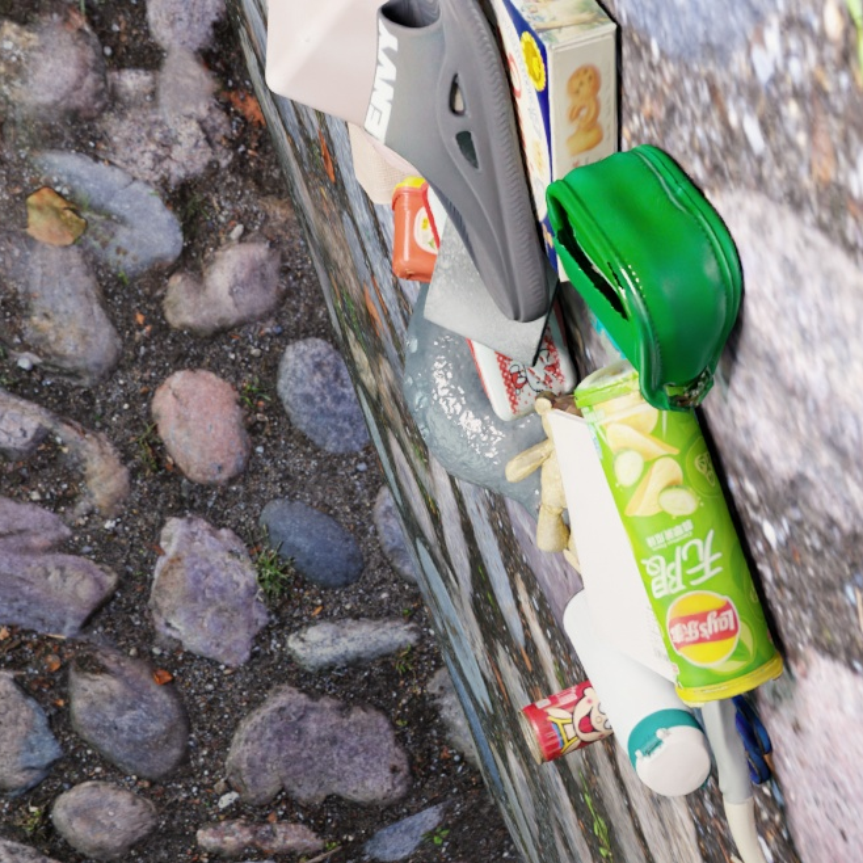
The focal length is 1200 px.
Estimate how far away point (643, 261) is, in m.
0.648
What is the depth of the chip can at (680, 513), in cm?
76.5
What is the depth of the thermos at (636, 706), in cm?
100.3
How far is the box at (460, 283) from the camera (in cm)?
96.0
